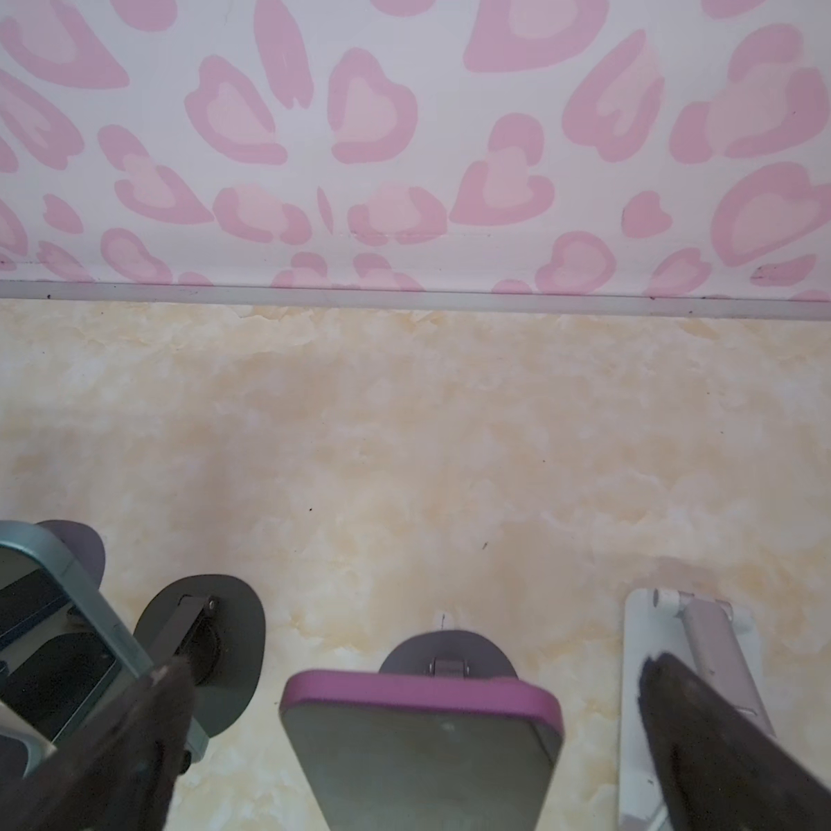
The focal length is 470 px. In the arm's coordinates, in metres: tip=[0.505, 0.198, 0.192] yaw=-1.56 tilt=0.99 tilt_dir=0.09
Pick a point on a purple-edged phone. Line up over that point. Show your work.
Purple-edged phone: pixel (427, 742)
Spot straight below the gripper: (415, 686)
Gap right in the image ≈ 0.001 m
Gap up in the image ≈ -0.012 m
Image right, in the arm's axes = (cos(yaw), sin(yaw)) = (cos(-1.56), sin(-1.56)) = (0.011, -1.000)
Image up, in the arm's axes = (-sin(yaw), cos(yaw)) = (1.000, 0.011)
Move = gap right × image right + gap up × image up = 0.001 × (0.011, -1.000) + (-0.012) × (1.000, 0.011) = (-0.012, -0.001) m
Target = tip + move = (0.505, 0.198) + (-0.012, -0.001) = (0.493, 0.197) m
Length of the move = √((-0.012)² + (-0.001)²) = 0.012 m
Lined up already (within 0.02 m)? 0.012 < 0.02, so yes
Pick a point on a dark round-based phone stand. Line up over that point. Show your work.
Dark round-based phone stand: pixel (441, 652)
Spot straight below the gripper: (415, 686)
Gap right in the image ≈ -0.002 m
Gap up in the image ≈ 0.019 m
Image right, in the arm's axes = (cos(yaw), sin(yaw)) = (cos(-1.56), sin(-1.56)) = (0.011, -1.000)
Image up, in the arm's axes = (-sin(yaw), cos(yaw)) = (1.000, 0.011)
Move = gap right × image right + gap up × image up = -0.002 × (0.011, -1.000) + 0.019 × (1.000, 0.011) = (0.019, 0.002) m
Target = tip + move = (0.505, 0.198) + (0.019, 0.002) = (0.524, 0.200) m
Length of the move = √(0.019² + 0.002²) = 0.019 m
Lined up already (within 0.02 m)? 0.019 < 0.02, so yes
